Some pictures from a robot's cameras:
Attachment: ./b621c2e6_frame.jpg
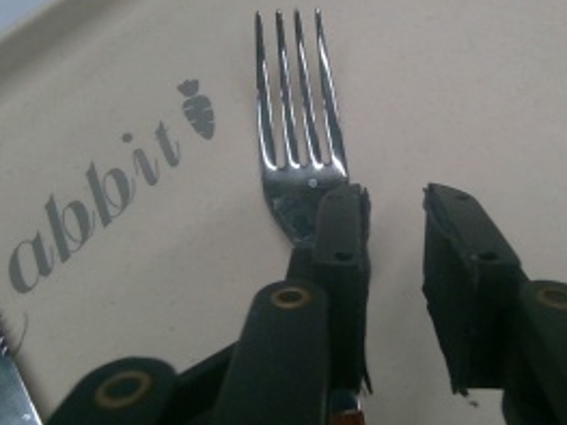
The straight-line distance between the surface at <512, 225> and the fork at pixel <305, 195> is 6.1cm.
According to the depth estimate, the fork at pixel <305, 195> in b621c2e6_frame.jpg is 13.3cm from the camera.
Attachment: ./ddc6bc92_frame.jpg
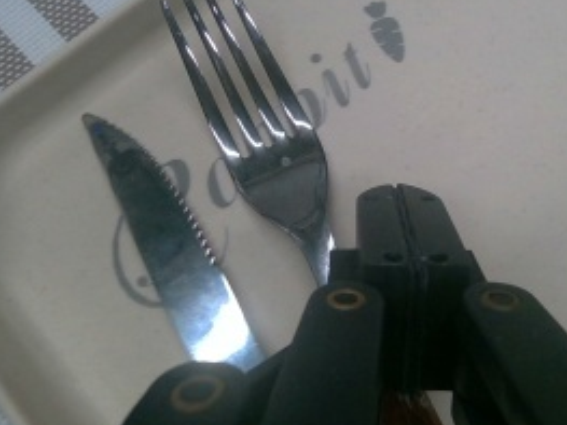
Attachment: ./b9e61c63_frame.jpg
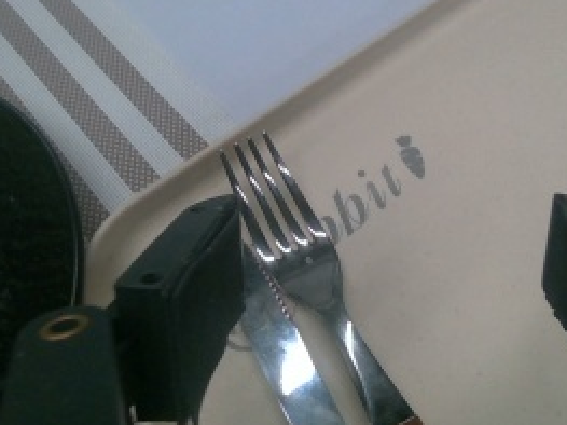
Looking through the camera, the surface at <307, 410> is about 14.3cm away.
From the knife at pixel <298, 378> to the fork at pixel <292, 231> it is 5.0cm.
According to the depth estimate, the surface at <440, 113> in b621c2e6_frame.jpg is 13.9cm from the camera.
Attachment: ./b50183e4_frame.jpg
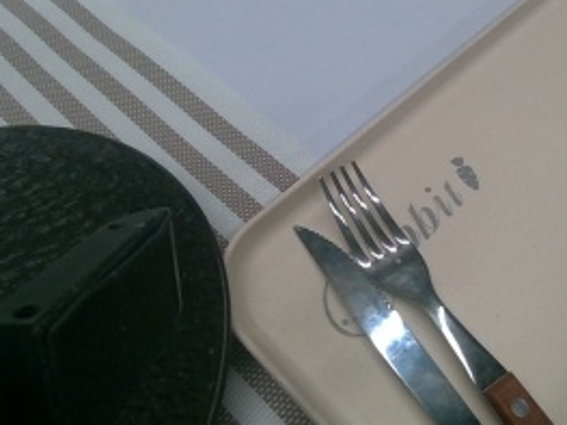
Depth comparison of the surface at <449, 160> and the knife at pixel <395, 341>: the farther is the surface at <449, 160>.
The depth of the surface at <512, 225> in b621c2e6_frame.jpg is 12.9cm.
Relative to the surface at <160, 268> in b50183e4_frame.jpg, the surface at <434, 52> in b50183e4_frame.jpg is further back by 17.4cm.
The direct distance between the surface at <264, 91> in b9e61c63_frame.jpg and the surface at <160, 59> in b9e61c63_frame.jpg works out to 5.1cm.
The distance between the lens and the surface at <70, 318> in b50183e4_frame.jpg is 6.7cm.
